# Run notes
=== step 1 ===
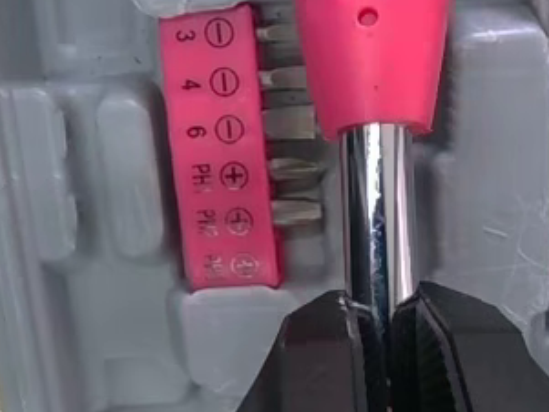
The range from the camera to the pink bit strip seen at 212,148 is 4.8in.
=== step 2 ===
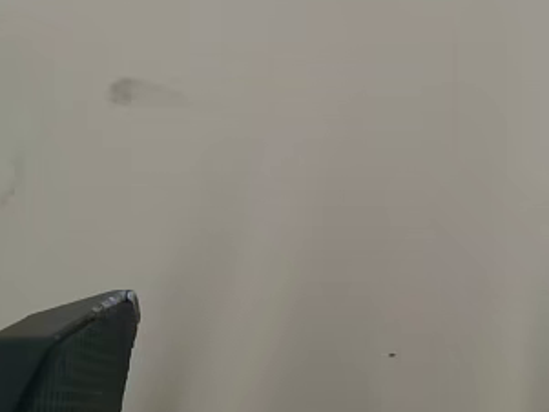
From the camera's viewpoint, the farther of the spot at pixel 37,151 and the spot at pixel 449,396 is the spot at pixel 37,151.
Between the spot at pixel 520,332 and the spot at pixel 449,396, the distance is 0.8in.
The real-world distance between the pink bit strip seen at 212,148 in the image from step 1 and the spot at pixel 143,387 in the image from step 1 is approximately 1.9in.
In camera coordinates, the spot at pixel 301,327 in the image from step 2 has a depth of 5.9in.
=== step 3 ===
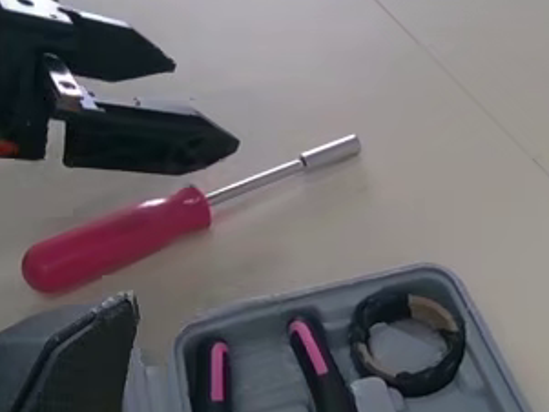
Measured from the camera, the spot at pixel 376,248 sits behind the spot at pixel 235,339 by 1.8in.
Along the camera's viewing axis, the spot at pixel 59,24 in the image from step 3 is 11.1in out.
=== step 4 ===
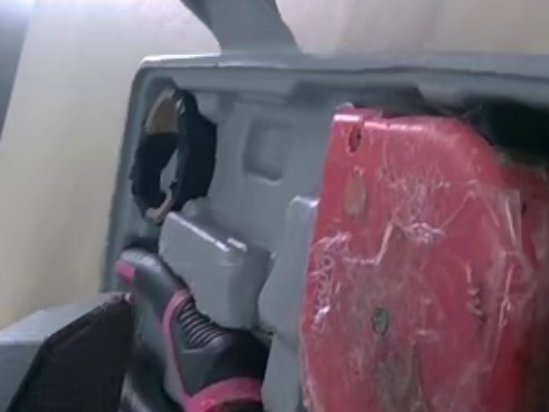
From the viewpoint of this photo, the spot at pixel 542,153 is 3.7in away.
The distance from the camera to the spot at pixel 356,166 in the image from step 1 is 3.8in.
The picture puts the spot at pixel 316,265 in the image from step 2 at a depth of 6.2in.
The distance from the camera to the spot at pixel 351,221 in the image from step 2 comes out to 6.5in.
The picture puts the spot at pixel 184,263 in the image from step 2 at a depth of 6.3in.
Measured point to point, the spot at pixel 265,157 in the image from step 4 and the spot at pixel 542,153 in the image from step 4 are 3.3in apart.
